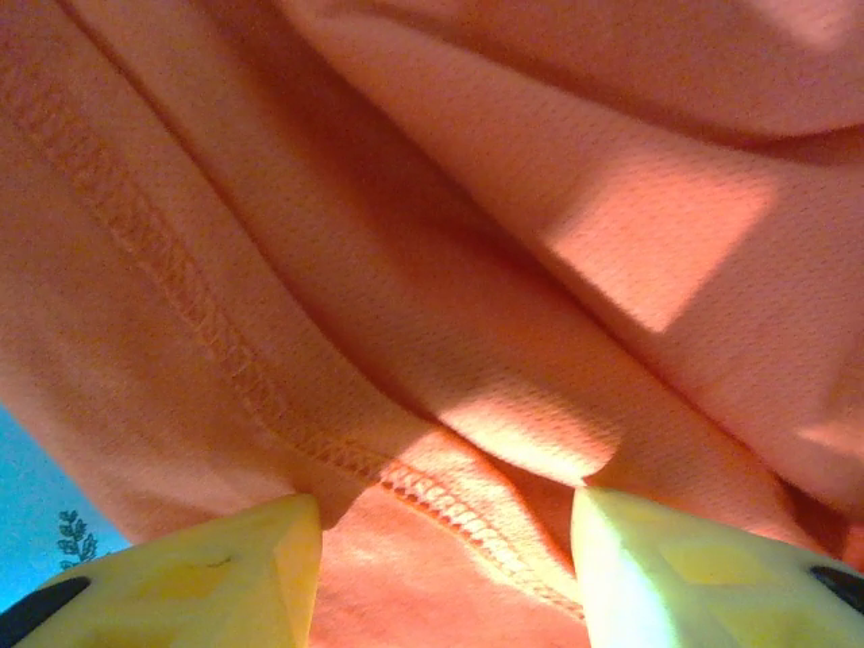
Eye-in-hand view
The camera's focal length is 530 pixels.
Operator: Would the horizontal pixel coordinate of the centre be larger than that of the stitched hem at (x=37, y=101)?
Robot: Yes.
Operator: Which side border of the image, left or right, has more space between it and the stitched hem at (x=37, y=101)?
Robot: Right.
